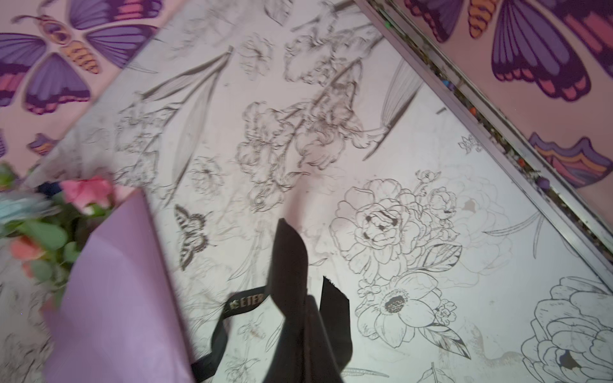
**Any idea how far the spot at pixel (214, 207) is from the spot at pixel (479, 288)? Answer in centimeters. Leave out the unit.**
33.0

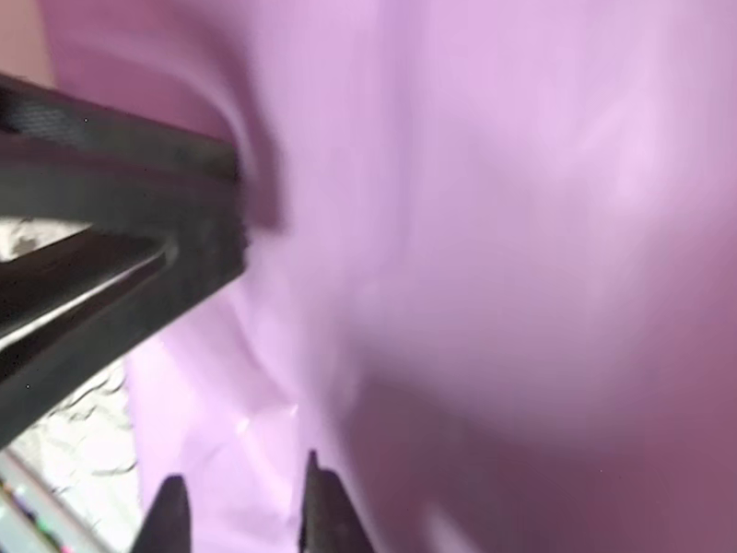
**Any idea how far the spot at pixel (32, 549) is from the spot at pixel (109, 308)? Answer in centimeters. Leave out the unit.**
16.6

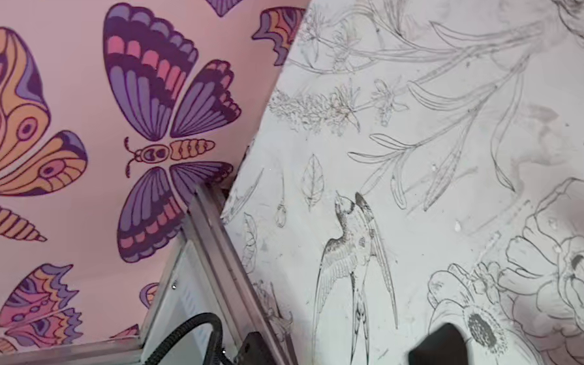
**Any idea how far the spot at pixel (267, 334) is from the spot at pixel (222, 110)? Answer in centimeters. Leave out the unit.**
25.9

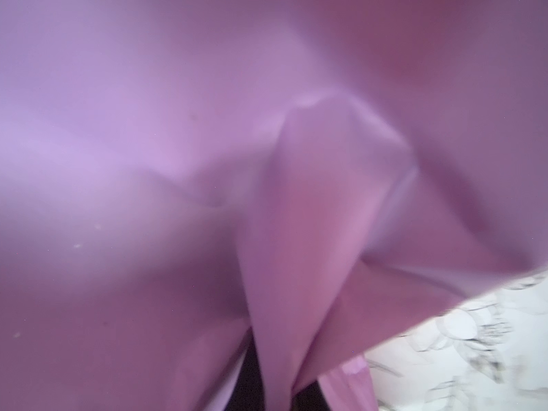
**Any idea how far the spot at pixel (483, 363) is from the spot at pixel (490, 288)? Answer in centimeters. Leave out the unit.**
6.7

